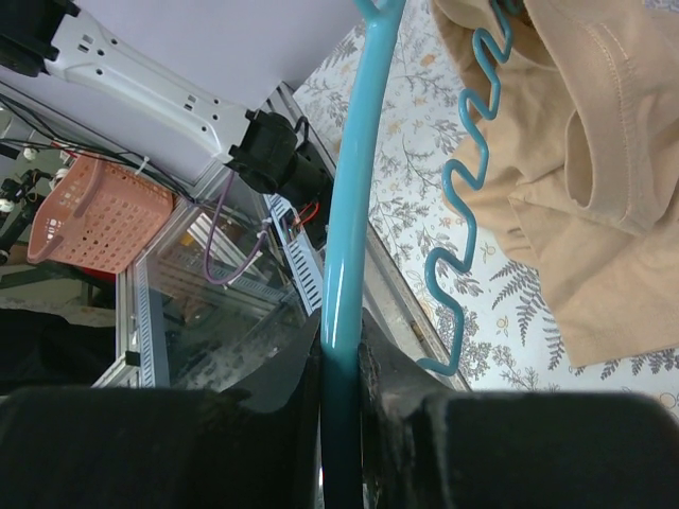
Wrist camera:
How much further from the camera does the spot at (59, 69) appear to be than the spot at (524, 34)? Around 12 centimetres
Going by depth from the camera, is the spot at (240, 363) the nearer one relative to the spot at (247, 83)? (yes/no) Yes
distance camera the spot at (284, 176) Around 54 centimetres
